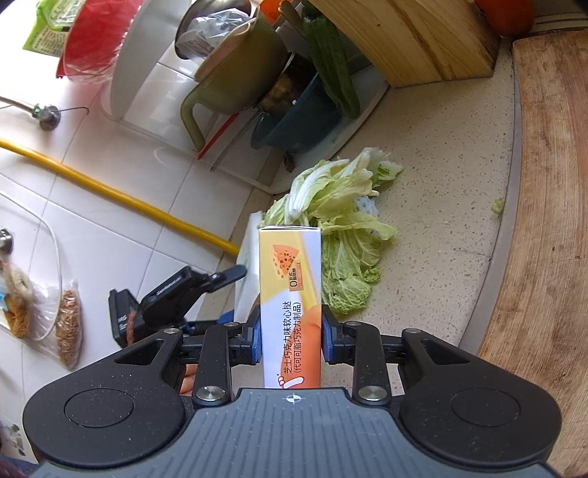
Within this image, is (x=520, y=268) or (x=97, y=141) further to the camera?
(x=97, y=141)

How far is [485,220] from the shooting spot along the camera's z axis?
0.15 meters

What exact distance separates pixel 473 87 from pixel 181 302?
388 millimetres

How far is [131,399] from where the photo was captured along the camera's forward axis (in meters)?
0.05

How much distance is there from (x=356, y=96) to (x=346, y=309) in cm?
26.5

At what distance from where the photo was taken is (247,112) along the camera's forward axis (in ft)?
1.42

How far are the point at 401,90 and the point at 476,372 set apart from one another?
0.35 m

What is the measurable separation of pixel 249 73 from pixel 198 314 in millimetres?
436

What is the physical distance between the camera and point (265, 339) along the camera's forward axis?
10.8 cm

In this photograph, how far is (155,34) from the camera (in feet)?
0.91

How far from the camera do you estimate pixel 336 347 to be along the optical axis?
93 millimetres

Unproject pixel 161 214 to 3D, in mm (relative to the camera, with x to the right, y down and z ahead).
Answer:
(-235, -62, 442)

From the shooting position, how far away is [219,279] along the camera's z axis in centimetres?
31.2

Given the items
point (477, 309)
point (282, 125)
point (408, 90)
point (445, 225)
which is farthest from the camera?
point (282, 125)

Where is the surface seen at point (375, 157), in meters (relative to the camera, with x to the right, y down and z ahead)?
(0.079, -0.090, 0.250)

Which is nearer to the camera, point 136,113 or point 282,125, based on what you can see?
point 282,125

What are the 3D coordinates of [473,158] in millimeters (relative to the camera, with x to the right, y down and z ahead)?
(143, -73, 177)

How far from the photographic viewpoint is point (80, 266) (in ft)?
1.31

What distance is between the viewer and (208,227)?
497 millimetres

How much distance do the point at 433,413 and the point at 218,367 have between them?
5.5 centimetres

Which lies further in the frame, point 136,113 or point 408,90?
point 136,113

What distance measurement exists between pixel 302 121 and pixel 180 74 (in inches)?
11.02

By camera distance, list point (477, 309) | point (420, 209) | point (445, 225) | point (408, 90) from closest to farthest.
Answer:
point (477, 309)
point (445, 225)
point (420, 209)
point (408, 90)
